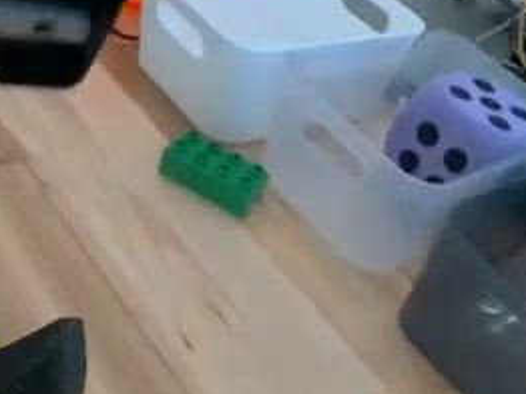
Moving from the green brick at column 207, row 167 to the purple die at column 466, row 125, does the horizontal pixel coordinate increase?
(A) no
(B) yes
B
Turn the picture a full 360 degrees. Is the purple die at column 466, row 125 now to the left or right of the green brick at column 207, row 167?
(A) left
(B) right
B
